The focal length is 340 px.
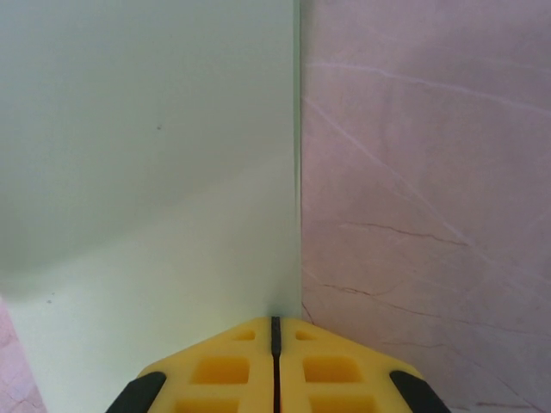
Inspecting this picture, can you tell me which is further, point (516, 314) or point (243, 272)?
point (243, 272)

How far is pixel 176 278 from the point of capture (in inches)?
4.15

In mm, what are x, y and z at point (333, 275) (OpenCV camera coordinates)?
(15, 16, 81)

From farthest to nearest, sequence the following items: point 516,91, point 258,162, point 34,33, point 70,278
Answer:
point 70,278, point 34,33, point 258,162, point 516,91

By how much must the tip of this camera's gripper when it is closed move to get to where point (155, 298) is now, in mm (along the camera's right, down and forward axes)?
(-41, -4, 22)

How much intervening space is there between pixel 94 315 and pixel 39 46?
0.100 m

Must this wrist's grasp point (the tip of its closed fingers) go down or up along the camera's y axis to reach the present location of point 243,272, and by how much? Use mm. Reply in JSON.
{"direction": "up", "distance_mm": 18}

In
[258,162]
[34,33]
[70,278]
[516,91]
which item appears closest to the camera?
[516,91]

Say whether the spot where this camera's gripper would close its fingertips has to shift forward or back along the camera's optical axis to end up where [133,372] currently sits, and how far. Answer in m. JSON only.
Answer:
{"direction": "forward", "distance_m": 0.046}

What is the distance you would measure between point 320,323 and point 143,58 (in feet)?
0.270

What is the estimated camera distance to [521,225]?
6.0 cm

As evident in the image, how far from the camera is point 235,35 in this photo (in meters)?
0.073

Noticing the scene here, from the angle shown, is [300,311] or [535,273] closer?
[535,273]

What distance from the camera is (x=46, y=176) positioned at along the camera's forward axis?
126mm

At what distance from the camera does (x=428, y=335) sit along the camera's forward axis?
7.4 centimetres

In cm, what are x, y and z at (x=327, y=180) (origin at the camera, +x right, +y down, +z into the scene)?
(1.2, -0.6, 7.5)

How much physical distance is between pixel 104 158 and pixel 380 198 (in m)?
0.085

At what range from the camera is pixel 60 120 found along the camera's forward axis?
11.2 cm

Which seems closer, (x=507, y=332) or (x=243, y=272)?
(x=507, y=332)

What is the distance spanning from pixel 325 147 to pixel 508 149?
0.033 meters

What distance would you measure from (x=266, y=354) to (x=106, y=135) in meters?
0.079

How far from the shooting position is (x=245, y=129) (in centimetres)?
7.9

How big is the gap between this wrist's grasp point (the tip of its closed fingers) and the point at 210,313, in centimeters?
2.2

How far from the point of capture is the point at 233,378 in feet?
0.233

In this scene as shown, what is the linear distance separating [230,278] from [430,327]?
0.051 metres

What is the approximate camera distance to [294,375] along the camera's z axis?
61mm

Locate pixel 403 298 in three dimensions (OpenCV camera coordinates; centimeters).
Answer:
(2.9, 2.0, 7.4)
